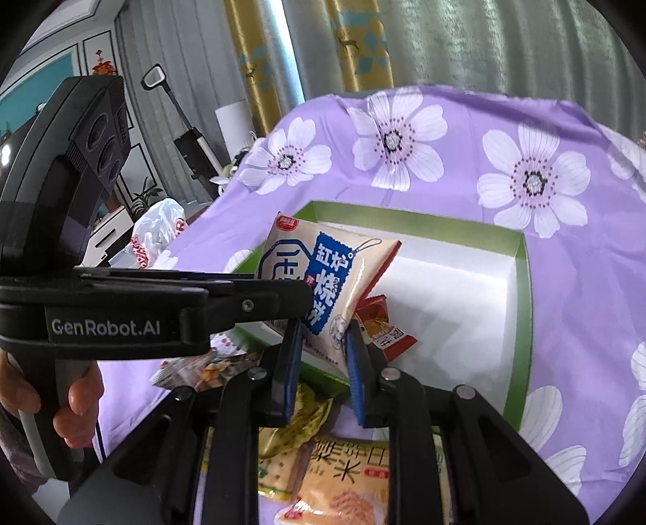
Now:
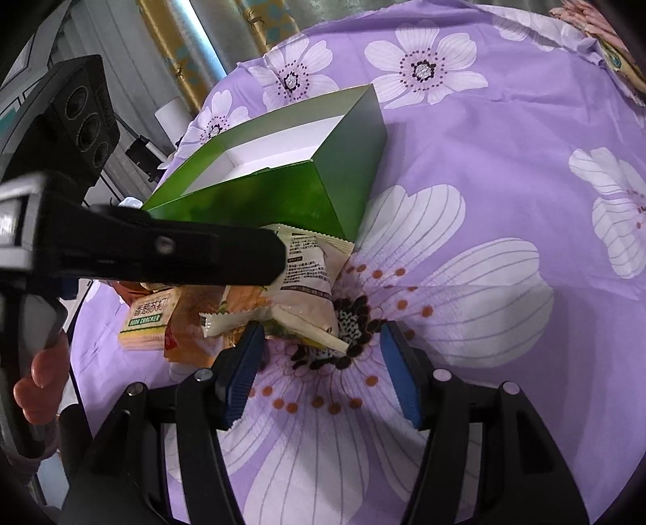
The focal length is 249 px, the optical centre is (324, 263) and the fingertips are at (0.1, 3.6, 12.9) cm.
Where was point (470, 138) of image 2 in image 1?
[577, 319]
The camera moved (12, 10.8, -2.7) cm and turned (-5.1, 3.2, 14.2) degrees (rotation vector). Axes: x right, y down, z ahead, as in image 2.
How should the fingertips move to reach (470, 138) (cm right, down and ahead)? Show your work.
Match in image 1: (577, 319)
Lens distortion: too large to triangulate
Estimated depth ~ 19.8 cm
Right of the camera ~ 15.1 cm
Down from the camera ~ -12.9 cm
From the fingertips = (right, down, depth) - fingertips = (15.1, -12.9, 19.8) - (0.1, 3.6, 12.9) = (15.0, -16.5, 6.9) cm
Would closing now pinch that exact spot? no
